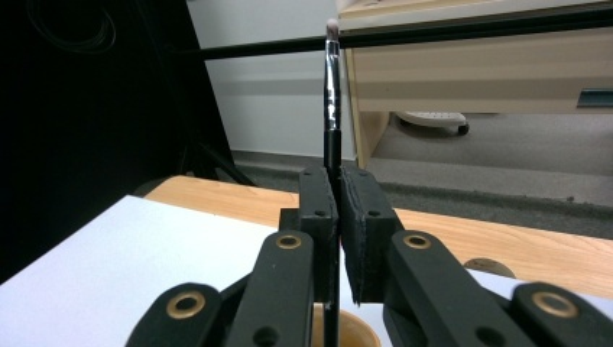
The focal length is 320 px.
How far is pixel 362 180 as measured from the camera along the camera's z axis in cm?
9.8

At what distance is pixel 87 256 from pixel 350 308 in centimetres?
36.0

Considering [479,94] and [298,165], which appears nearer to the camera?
[479,94]

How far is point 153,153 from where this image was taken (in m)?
1.48

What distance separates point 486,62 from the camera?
1.14 metres

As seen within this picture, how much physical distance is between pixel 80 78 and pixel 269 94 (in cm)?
76.6

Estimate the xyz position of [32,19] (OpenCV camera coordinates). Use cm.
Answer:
(-90.8, -51.2, 104.0)

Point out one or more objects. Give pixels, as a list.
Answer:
- thin make-up brush (331,87)

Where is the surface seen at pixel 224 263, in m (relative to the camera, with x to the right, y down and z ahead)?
(-0.095, 0.106, 0.369)

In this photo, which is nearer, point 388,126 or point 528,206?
point 528,206

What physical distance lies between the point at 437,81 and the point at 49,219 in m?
1.56

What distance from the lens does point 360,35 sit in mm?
954

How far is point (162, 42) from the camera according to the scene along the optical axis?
1288mm

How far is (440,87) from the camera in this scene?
4.139 ft

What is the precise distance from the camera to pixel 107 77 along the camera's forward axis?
1264 millimetres

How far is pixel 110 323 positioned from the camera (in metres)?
0.32

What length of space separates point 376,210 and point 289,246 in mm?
24

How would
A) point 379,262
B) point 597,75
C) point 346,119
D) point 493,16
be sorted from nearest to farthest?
point 379,262
point 493,16
point 597,75
point 346,119
